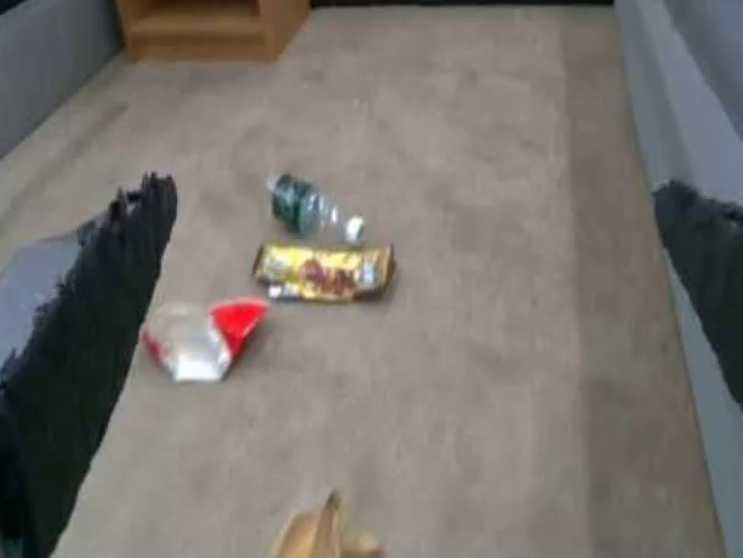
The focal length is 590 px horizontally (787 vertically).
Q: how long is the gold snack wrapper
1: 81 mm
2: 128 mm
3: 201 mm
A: 3: 201 mm
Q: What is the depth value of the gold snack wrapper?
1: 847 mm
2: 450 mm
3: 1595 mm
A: 1: 847 mm
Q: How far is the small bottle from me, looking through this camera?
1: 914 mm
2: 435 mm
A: 1: 914 mm
